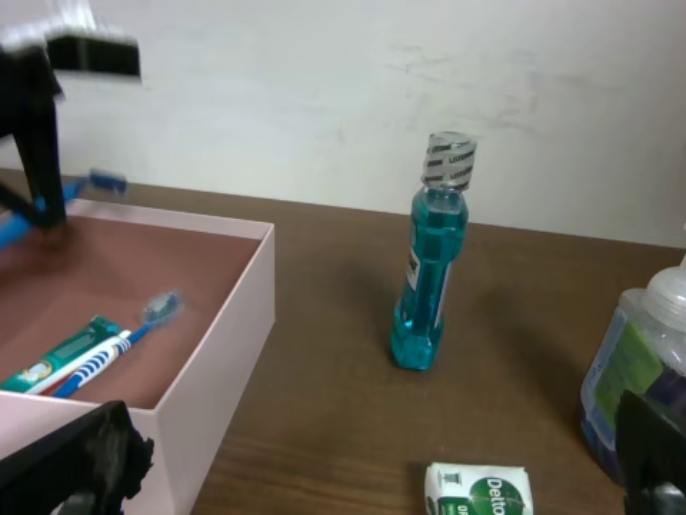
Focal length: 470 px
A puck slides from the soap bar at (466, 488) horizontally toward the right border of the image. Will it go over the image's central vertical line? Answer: No
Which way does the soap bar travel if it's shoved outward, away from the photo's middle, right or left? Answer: Right
